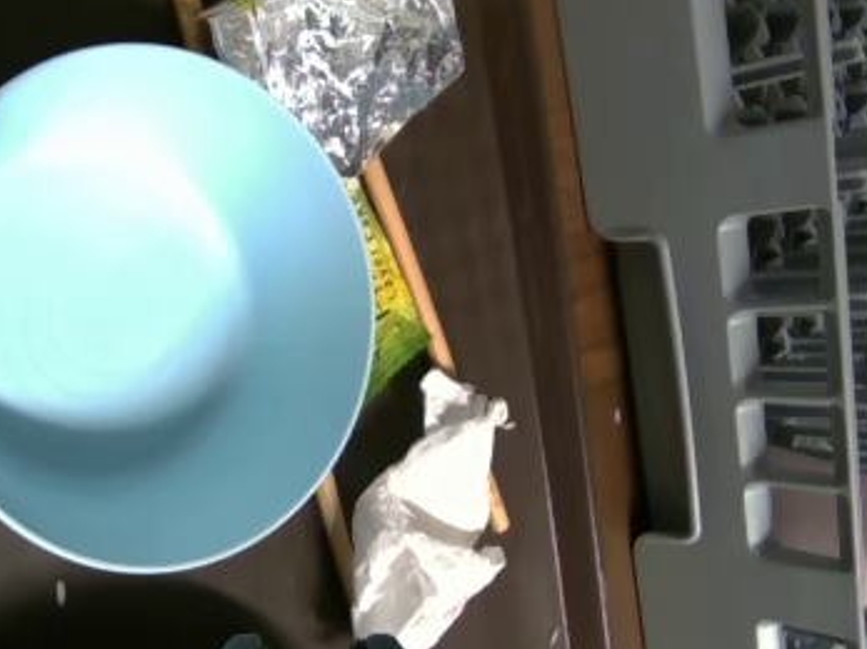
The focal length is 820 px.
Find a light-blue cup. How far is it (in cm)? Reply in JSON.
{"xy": [138, 285], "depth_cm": 22.8}
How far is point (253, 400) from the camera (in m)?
0.24
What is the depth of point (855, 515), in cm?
33.1
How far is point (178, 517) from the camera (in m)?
0.21
